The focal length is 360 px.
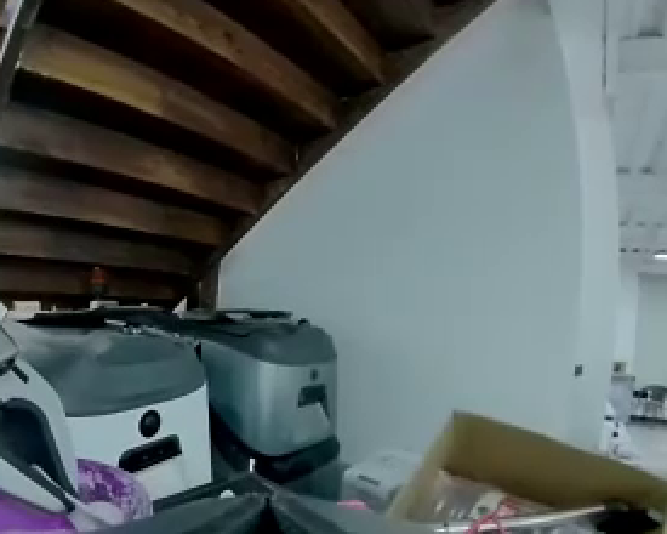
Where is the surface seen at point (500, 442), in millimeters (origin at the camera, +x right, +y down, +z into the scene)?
(402, 395, 775)

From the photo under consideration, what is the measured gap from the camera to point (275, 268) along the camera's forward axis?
1.74 meters

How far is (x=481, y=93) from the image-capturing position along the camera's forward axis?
1.33 meters

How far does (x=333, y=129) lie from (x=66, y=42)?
1071mm

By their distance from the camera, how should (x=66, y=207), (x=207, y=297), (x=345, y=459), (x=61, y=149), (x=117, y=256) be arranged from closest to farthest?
1. (x=61, y=149)
2. (x=66, y=207)
3. (x=345, y=459)
4. (x=117, y=256)
5. (x=207, y=297)

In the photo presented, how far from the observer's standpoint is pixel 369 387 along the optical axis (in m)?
1.44

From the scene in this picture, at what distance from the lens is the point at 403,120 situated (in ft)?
4.84

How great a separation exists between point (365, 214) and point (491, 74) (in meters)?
0.73

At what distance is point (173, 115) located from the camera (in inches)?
45.42

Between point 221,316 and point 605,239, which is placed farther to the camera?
point 605,239

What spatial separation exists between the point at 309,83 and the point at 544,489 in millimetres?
1519

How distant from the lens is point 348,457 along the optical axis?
1.43 m

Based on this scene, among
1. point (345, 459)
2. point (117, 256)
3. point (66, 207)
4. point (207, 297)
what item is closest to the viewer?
point (66, 207)

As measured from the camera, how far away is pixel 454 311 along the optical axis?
1.32 meters

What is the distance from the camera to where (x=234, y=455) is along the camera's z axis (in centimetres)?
105.4

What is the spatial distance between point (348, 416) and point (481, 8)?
1738 millimetres

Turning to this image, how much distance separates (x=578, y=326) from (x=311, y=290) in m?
1.04

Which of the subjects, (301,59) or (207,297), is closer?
(301,59)

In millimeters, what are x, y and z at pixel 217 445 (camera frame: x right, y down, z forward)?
(-378, 593, 1081)

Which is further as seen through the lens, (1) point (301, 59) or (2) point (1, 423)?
(1) point (301, 59)

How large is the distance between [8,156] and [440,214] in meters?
1.55

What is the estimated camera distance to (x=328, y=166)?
163.4 cm

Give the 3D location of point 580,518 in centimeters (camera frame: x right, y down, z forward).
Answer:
(56.1, 51.3, 62.5)
